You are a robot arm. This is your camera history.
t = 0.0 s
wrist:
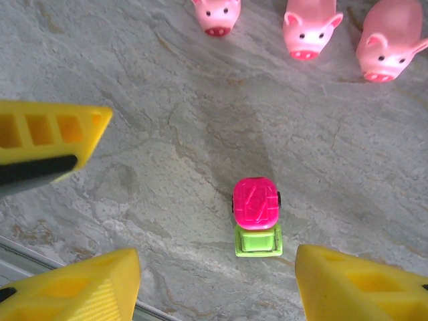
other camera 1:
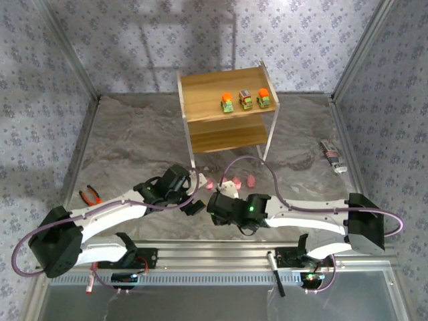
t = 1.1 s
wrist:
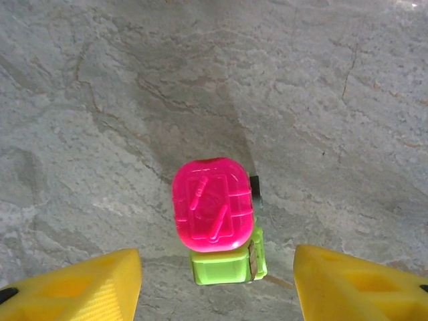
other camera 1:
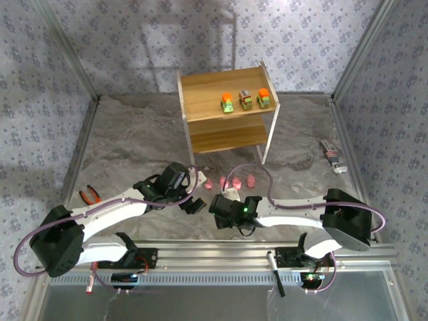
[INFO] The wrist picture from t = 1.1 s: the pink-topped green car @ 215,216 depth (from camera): 7.8 cm.
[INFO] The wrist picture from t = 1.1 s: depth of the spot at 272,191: 10.9 cm.
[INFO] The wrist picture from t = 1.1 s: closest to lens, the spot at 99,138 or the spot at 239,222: The spot at 239,222.
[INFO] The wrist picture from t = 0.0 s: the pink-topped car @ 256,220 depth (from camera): 14.2 cm.
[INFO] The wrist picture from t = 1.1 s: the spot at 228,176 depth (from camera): 7.9 cm.
